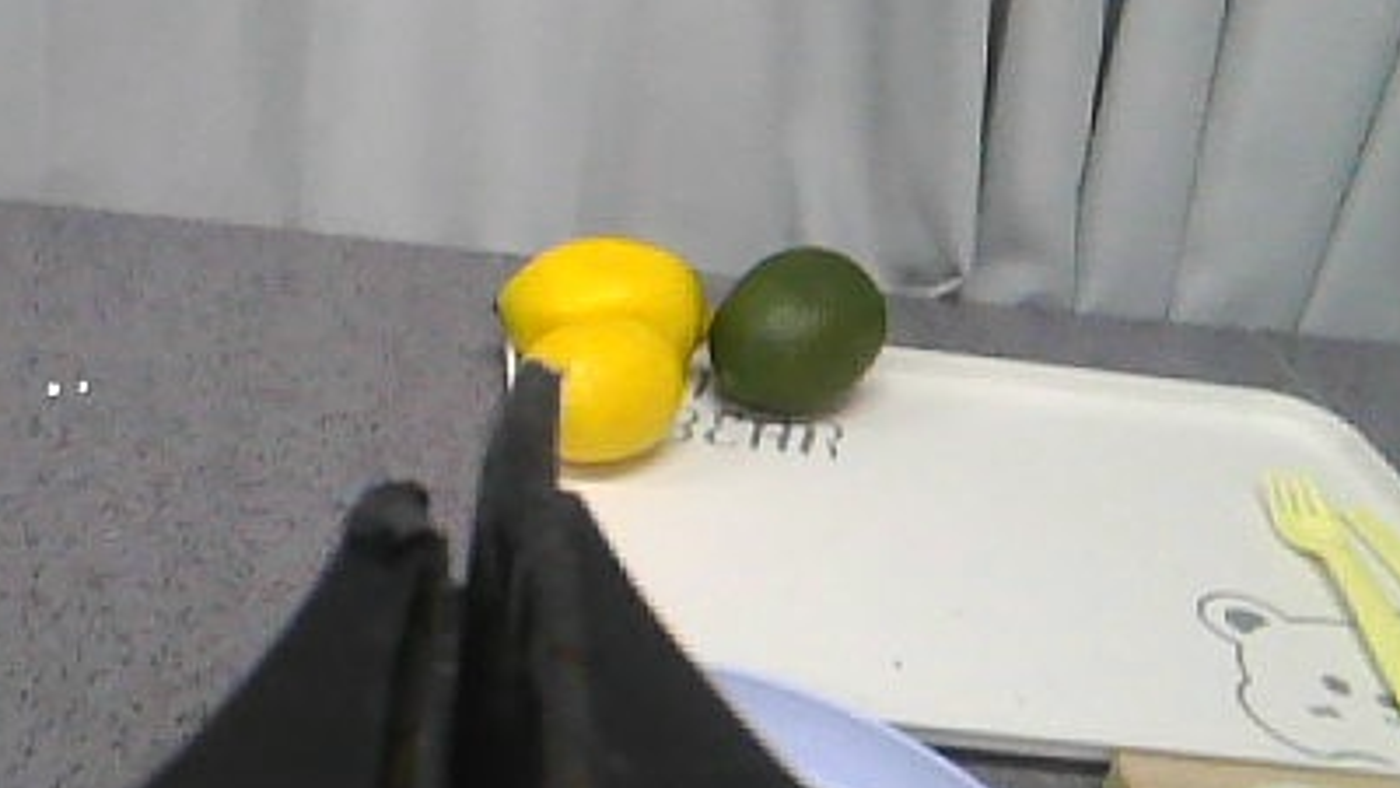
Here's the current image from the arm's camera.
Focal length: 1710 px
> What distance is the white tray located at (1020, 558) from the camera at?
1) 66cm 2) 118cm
1
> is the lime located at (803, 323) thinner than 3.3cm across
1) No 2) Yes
1
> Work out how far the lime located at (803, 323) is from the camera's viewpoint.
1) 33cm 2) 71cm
2
